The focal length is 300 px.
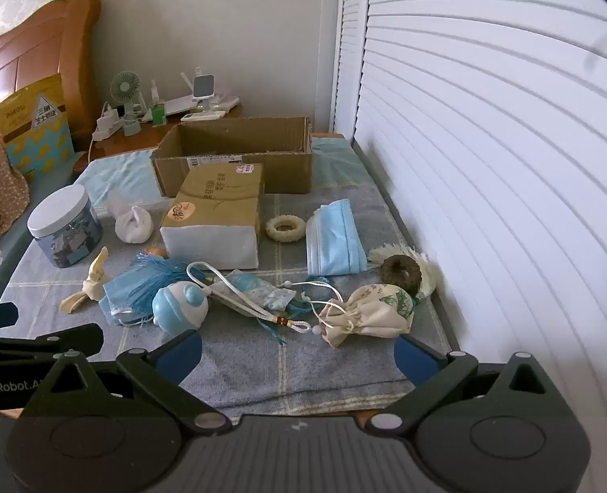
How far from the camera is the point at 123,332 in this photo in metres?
0.248

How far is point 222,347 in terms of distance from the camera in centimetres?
24.4

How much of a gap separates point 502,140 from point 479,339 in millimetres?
171

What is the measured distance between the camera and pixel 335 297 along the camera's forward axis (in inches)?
11.24

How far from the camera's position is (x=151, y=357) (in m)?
0.085

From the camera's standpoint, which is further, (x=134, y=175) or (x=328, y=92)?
(x=328, y=92)

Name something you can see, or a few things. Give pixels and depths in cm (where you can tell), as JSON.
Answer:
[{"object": "paper-wrapped packet", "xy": [217, 227], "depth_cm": 27.3}, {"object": "beige drawstring pouch", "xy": [370, 315], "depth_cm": 23.0}, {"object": "pale ring", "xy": [283, 230]}]

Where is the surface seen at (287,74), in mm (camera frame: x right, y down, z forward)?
(-57, -627, 962)

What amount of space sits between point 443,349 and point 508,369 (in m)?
0.195

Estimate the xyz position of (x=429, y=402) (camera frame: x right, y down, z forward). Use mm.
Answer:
(30, 36, 59)

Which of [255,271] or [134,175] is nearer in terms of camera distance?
[255,271]

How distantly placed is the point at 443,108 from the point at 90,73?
1.099m

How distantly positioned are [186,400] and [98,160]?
0.690m

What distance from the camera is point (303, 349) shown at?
0.244 metres

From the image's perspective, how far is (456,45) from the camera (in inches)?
8.62

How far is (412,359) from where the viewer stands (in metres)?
0.106

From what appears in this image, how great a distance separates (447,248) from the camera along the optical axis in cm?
28.8

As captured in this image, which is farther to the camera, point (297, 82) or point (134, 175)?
point (297, 82)
